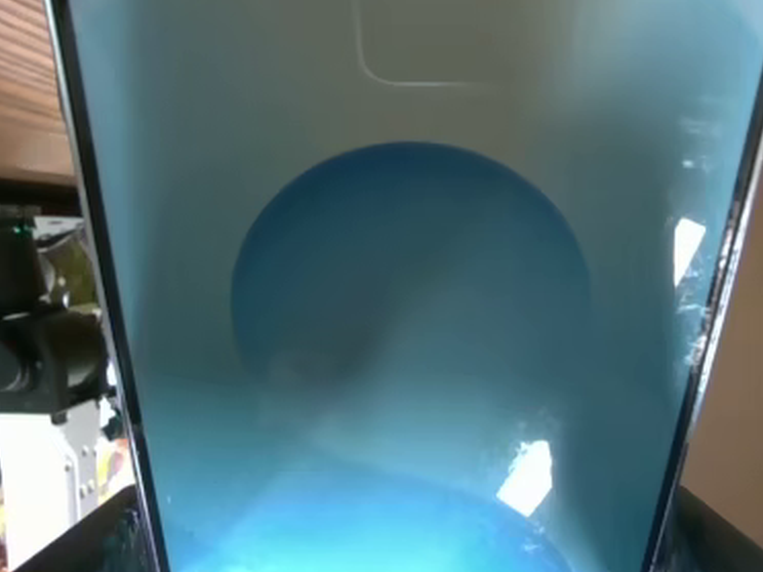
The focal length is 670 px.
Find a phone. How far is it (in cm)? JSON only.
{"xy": [417, 111], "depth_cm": 6.5}
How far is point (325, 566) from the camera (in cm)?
9.1
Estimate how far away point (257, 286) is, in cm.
7.3
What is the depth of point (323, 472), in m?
0.083
